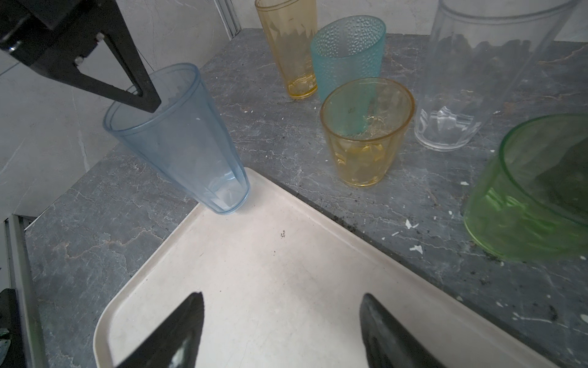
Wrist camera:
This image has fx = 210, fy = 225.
The horizontal and vertical correction to target the tall translucent blue tumbler located at (180, 138) is 7.3 cm left and 4.6 cm up.
Relative to the camera, the tall translucent blue tumbler located at (180, 138) sits at a depth of 15.5 cm.
Moving straight along its axis, the tool tip reaches the level of the tray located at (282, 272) after 10.1 cm.
